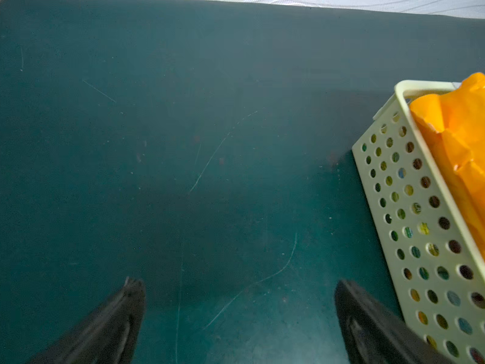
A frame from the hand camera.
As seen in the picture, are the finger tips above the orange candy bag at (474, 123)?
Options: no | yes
no
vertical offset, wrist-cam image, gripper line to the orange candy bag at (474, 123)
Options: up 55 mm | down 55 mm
up 55 mm
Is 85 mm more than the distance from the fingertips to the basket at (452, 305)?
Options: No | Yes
No
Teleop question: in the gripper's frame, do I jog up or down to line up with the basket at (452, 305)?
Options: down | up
down
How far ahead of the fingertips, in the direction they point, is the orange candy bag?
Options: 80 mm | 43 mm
80 mm
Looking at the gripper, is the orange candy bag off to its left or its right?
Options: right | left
right
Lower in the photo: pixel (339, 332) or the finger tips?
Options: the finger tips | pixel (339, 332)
pixel (339, 332)
